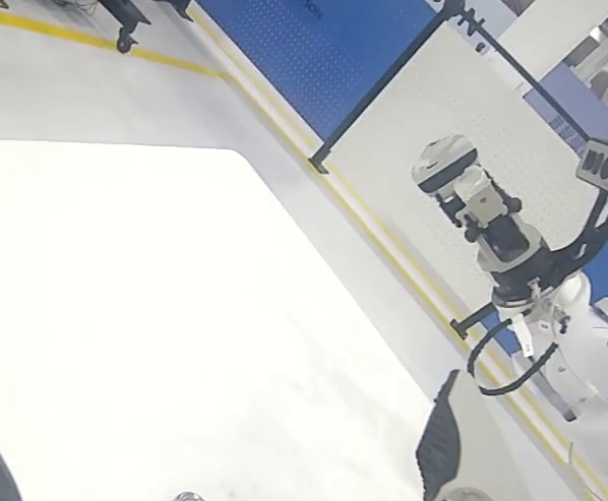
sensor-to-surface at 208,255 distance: 0.60m
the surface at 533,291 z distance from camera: 0.52m
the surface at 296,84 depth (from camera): 3.28m
